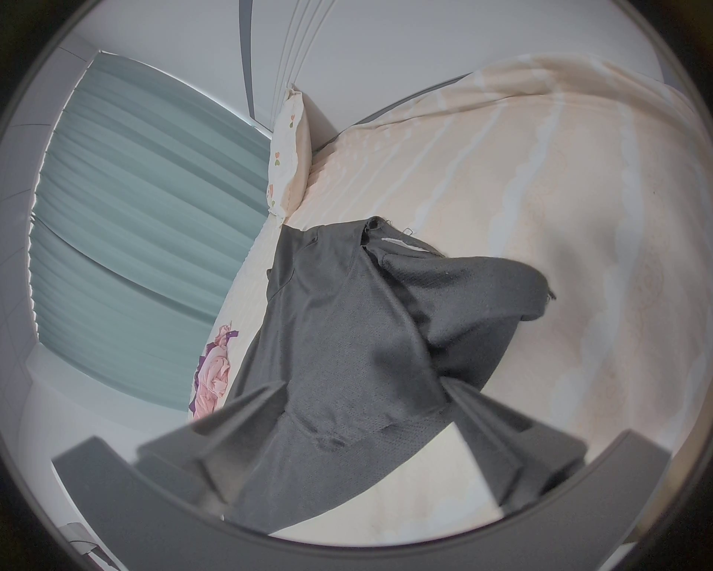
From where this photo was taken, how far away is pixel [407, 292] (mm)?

133

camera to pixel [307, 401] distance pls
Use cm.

15.3

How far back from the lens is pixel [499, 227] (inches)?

4.2

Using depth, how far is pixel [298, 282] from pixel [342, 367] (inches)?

7.2

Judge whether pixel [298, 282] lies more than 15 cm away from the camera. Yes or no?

yes

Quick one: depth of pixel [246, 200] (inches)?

50.2

